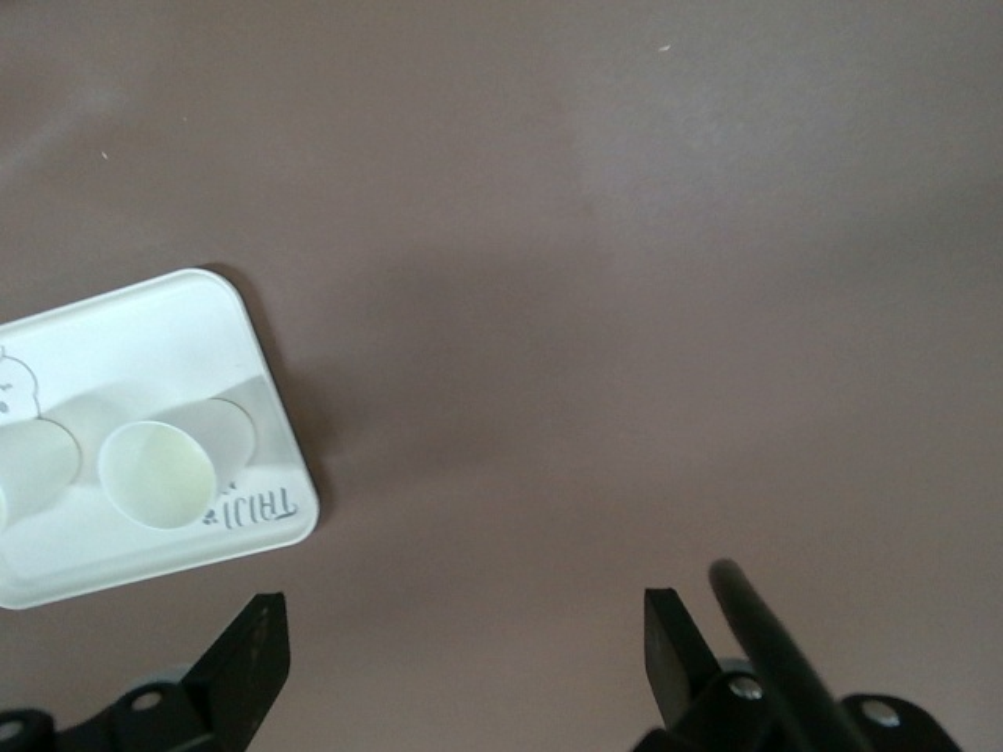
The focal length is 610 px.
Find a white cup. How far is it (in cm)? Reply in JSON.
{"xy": [151, 486], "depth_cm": 40.2}
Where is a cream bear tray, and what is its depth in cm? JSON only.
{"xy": [165, 343], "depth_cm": 44.5}
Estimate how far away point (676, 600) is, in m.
0.139
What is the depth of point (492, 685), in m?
0.510
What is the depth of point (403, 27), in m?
0.386
